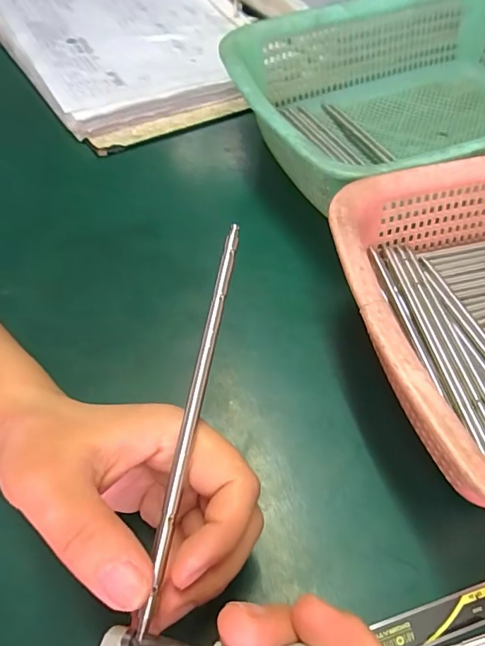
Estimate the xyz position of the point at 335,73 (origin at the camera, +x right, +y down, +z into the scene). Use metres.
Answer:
(0.093, -0.232, 0.465)

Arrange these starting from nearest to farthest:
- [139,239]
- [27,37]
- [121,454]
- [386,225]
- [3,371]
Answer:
[121,454]
[3,371]
[386,225]
[139,239]
[27,37]

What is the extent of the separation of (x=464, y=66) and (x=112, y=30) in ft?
1.163

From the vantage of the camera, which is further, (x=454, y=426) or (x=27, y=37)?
(x=27, y=37)

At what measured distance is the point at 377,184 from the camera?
29.0cm

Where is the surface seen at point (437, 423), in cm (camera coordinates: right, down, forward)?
(8.2, 4.2, 18.1)

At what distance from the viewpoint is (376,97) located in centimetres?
48.4

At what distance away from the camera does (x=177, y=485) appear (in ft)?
0.552

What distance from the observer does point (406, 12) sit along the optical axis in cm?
44.8

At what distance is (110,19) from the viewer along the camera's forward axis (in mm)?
538

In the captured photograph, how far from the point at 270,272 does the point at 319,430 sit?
0.136 m

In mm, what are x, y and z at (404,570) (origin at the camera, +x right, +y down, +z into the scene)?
(81, 125, 211)

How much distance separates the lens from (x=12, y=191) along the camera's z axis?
41.4cm

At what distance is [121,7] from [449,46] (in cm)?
35.1

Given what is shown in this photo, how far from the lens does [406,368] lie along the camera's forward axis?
198 millimetres

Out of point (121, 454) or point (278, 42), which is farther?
point (278, 42)

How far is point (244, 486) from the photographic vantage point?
0.169 meters

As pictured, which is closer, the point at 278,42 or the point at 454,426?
the point at 454,426

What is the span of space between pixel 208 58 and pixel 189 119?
0.083 metres

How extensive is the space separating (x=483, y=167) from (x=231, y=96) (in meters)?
0.271

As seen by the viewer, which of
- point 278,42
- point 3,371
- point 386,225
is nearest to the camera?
point 3,371

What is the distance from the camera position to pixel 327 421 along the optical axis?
27.4 centimetres

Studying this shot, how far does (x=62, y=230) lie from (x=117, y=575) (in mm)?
299
